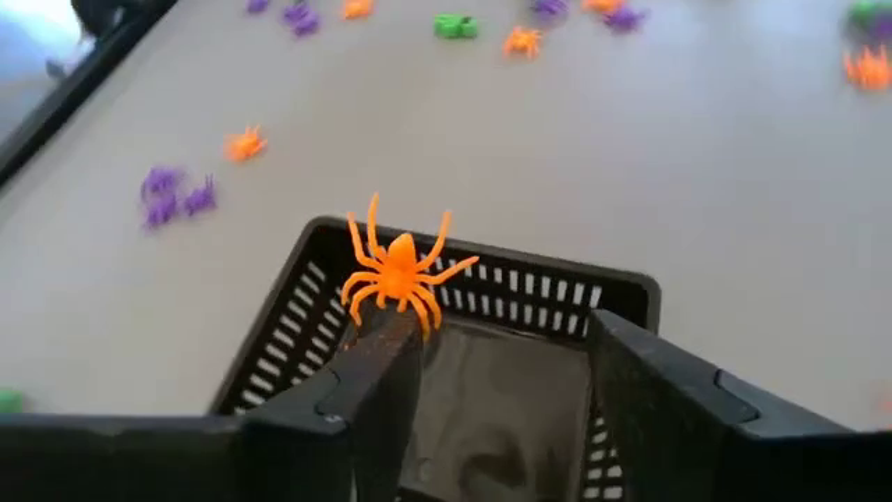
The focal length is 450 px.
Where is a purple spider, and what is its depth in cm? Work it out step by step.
Position in the image: (200, 201)
Opposite edges: (188, 215), (214, 189)
Size in pixels = sqrt((214 - 188)^2 + (215 - 189)^2) = 37 px
Real size ≈ 2.4 cm
Distance from the camera = focal length * real size / size in pixels = 450 * 2.4 / 37 = 29.2 cm
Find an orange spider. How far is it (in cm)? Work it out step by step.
Position in the image: (245, 144)
Opposite edges: (227, 153), (260, 137)
Size in pixels = sqrt((260 - 227)^2 + (153 - 137)^2) = 37 px
Real size ≈ 2.7 cm
Distance from the camera = focal length * real size / size in pixels = 450 * 2.7 / 37 = 32.8 cm
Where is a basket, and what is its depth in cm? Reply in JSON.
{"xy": [524, 293], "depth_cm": 20.3}
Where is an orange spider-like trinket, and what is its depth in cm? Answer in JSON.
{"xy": [521, 42], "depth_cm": 34.8}
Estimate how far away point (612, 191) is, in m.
0.268
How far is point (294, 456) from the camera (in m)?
0.045
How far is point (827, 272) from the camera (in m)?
0.224
